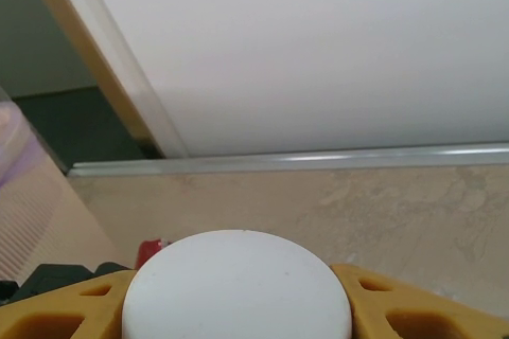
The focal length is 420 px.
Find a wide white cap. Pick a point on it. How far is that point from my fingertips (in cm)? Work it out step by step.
Where the fingertips would meet: pixel (232, 286), depth: about 9.4 cm
Wide white cap: pixel (238, 308), depth: about 7.0 cm
Forward = object depth - fingertip depth = 7.0 - 9.4 = -2.4 cm
Right of the fingertips: about 0.1 cm
Down from the fingertips: about -0.5 cm
Total distance = sqrt(forward^2 + right^2 + down^2) = sqrt((-2.4)^2 + 0.1^2 + (-0.5)^2) = 2.5 cm
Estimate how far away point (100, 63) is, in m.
0.790
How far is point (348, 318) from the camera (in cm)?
6.9
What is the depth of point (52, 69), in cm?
302.8
